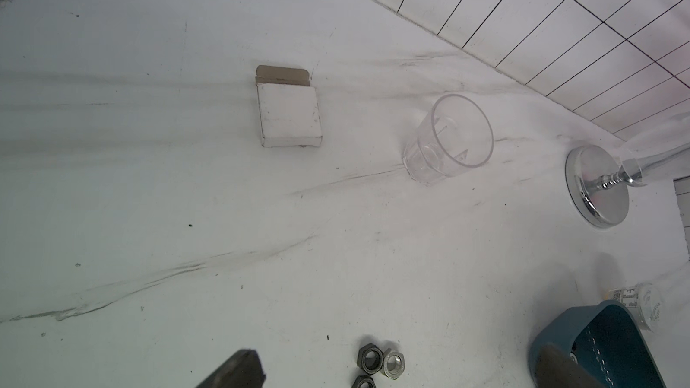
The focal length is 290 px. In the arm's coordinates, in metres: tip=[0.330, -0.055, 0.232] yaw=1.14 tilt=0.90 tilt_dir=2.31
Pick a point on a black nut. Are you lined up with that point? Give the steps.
Black nut: pixel (371, 356)
Spot straight below the gripper: (286, 322)
Gap right in the picture ≈ 0.088 m
Gap up in the picture ≈ -0.032 m
Picture right, in the arm's axes = (cos(yaw), sin(yaw)) = (cos(1.14), sin(1.14)) = (0.418, 0.909)
Picture up, in the arm's axes = (-sin(yaw), cos(yaw)) = (-0.909, 0.418)
Move = gap right · picture right + gap up · picture up = 0.088 · (0.418, 0.909) + (-0.032) · (-0.909, 0.418) = (0.066, 0.067) m
New position = tip + move = (0.330, -0.055) + (0.066, 0.067) = (0.396, 0.012) m
Distance to move = √(0.066² + 0.067²) = 0.094 m
Lined up (within 0.02 m)? 0.094 ≥ 0.02, so no
